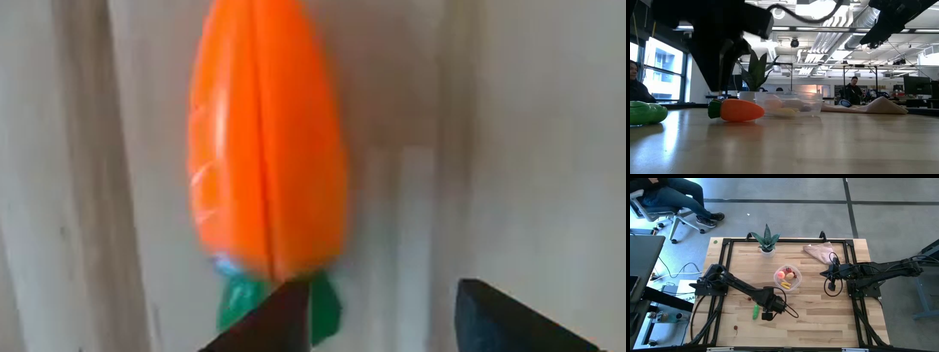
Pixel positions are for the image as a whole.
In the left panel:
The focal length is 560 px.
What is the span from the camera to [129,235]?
0.171m

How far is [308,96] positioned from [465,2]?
5.1cm

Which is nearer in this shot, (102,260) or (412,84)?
(412,84)

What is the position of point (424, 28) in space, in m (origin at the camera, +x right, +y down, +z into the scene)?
(0.028, -0.037, 0.142)

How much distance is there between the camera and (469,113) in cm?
14.5

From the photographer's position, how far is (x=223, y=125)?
0.386 ft

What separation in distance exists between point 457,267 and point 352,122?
52 millimetres

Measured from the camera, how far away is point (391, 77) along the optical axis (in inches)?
5.75

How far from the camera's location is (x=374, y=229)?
15.8cm

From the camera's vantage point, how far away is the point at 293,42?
0.393 ft

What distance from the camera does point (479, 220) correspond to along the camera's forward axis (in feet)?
0.501

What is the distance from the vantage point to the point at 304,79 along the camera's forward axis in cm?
12.0

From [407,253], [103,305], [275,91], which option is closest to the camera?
[275,91]

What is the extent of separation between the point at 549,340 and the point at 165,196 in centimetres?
11.9

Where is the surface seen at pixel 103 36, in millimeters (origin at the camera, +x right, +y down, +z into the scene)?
(-56, -37, 155)

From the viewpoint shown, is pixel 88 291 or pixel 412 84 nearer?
pixel 412 84
